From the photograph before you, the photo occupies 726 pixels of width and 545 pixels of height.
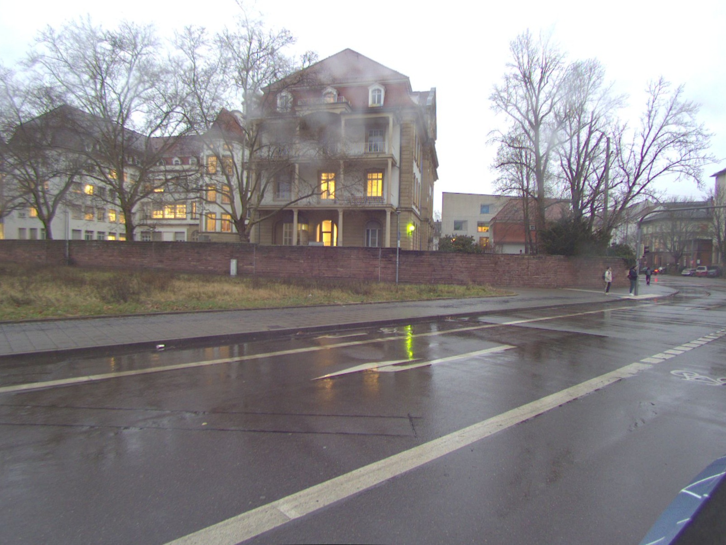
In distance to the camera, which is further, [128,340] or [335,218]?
[335,218]

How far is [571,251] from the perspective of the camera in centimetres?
3342

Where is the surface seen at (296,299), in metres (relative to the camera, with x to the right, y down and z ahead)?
(-2.18, 0.86, 14.49)

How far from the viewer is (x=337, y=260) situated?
1227 inches

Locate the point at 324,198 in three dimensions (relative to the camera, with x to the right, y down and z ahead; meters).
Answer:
(-3.92, -7.10, 44.97)

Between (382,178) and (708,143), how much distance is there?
24.3m

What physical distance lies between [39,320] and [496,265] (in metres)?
27.5

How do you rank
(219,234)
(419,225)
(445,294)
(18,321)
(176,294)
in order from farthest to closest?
(219,234)
(419,225)
(445,294)
(176,294)
(18,321)

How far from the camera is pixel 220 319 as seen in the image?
10585 mm

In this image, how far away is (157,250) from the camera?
34716 mm

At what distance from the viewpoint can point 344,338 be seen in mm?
9484

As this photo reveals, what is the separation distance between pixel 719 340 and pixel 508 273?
70.3 feet

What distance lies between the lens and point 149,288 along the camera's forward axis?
45.9 feet

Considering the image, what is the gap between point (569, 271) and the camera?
33.7 meters

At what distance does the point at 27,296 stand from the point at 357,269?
72.0 ft

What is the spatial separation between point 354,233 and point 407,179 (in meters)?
7.10

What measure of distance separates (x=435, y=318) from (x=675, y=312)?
32.5 ft

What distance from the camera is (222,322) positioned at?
1012 cm

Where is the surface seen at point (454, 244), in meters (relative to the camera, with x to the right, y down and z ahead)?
(6.23, -1.86, 31.13)

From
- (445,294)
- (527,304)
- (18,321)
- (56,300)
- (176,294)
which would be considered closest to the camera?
(18,321)

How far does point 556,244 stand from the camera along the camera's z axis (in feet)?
109

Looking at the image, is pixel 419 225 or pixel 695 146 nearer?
pixel 695 146

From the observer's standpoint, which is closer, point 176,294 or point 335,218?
point 176,294
